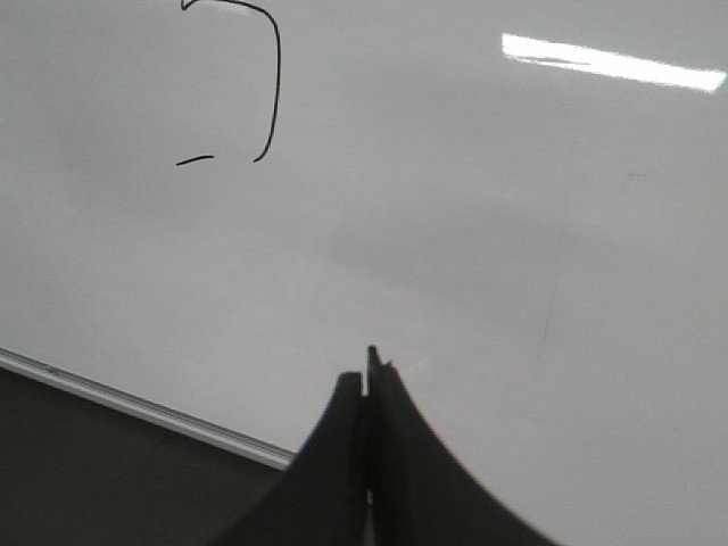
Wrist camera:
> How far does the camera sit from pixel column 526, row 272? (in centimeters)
32.4 cm
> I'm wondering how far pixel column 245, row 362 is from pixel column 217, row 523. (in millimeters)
131 mm
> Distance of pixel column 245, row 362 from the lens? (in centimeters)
40.3 cm
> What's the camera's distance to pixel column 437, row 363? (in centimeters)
35.8 cm
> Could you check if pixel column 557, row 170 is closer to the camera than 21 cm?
no
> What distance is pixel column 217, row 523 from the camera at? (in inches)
16.9 in
